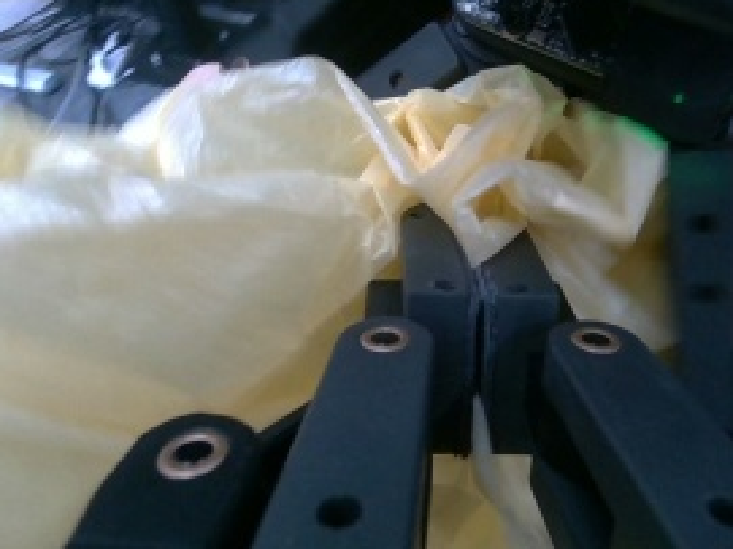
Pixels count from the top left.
Straight-line distance, pixel x=471, y=347 to pixel x=499, y=420 (millimetres)? Answer in JSON.
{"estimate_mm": 12}
Depth to pixel x=393, y=417, please. Report lengths in millimetres. Answer in JSON.
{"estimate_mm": 64}
Measure how far pixel x=393, y=417 and pixel x=615, y=493 are from each other. Report lengths in millimetres. Answer in JSON.
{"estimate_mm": 24}
What depth would a depth sensor at the camera report for pixel x=120, y=106 (millimetres)? Answer in JSON.
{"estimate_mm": 1623}
I wonder if pixel x=615, y=493 is further away from the camera than pixel x=499, y=420. Answer in JSON.
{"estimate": false}
